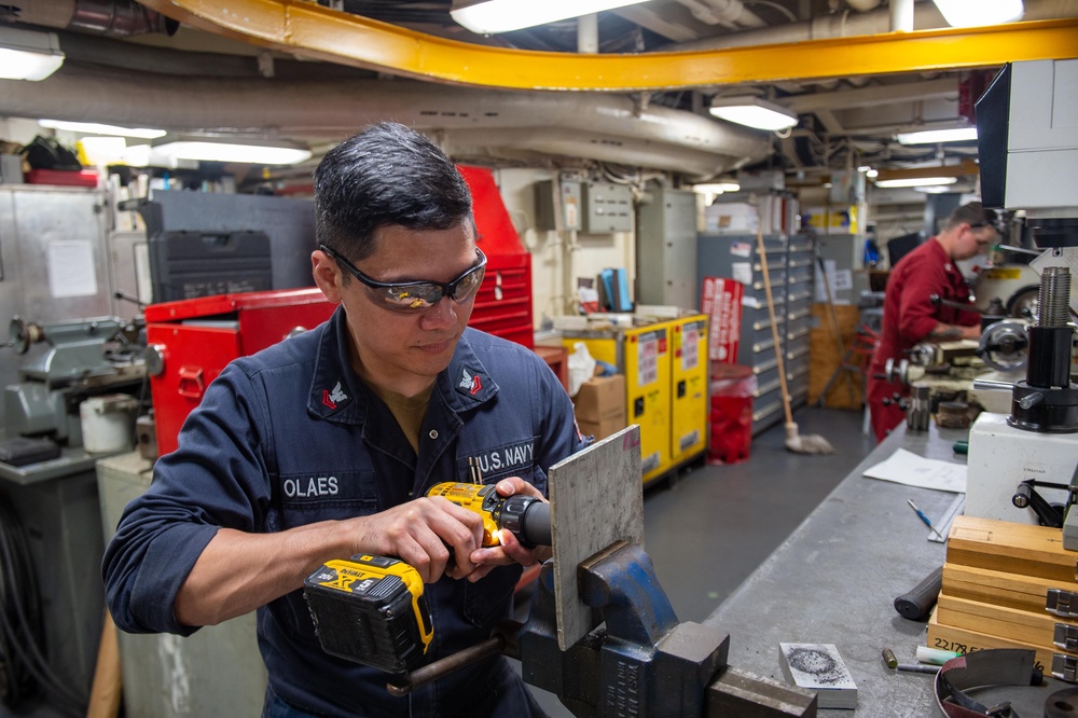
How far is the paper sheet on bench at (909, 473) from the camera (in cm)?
212.7
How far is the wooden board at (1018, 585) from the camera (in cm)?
115.3
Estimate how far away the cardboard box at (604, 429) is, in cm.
383.2
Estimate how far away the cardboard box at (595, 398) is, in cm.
380.7
